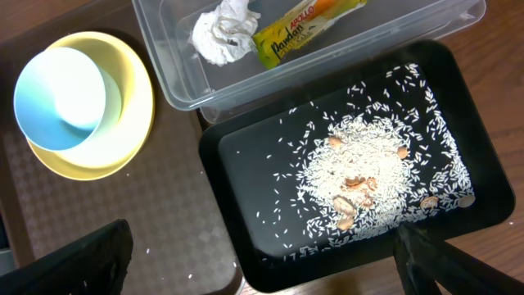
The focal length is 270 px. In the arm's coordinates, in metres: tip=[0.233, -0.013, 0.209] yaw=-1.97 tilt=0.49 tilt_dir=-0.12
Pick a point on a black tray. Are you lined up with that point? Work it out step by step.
Black tray: at (272, 277)
Spot straight below the gripper: (287, 183)
Offset right in the image ≈ -0.016 m
Offset up in the image ≈ -0.103 m
Image right, in the arm's axes = (cos(yaw), sin(yaw)) = (cos(-1.97), sin(-1.97)) = (-0.389, -0.921)
Image up, in the arm's axes = (-sin(yaw), cos(yaw)) = (0.921, -0.389)
Move = offset right × image right + offset up × image up = -0.016 × (-0.389, -0.921) + (-0.103) × (0.921, -0.389) = (-0.089, 0.055) m
Goal = tip + move = (0.233, -0.013) + (-0.089, 0.055) = (0.144, 0.042) m
Distance to move = √((-0.089)² + 0.055²) = 0.105 m
Lined up (within 0.02 m)? 0.105 ≥ 0.02, so no
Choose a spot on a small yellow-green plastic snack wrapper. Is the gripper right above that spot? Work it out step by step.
Small yellow-green plastic snack wrapper: at (313, 15)
Spot straight below the gripper: (287, 183)
Offset right in the image ≈ 0.029 m
Offset up in the image ≈ 0.186 m
Image right, in the arm's axes = (cos(yaw), sin(yaw)) = (cos(-1.97), sin(-1.97)) = (-0.389, -0.921)
Image up, in the arm's axes = (-sin(yaw), cos(yaw)) = (0.921, -0.389)
Move = offset right × image right + offset up × image up = 0.029 × (-0.389, -0.921) + 0.186 × (0.921, -0.389) = (0.160, -0.099) m
Goal = tip + move = (0.233, -0.013) + (0.160, -0.099) = (0.393, -0.112) m
Distance to move = √(0.160² + (-0.099)²) = 0.188 m
Lined up (within 0.02 m)? 0.188 ≥ 0.02, so no
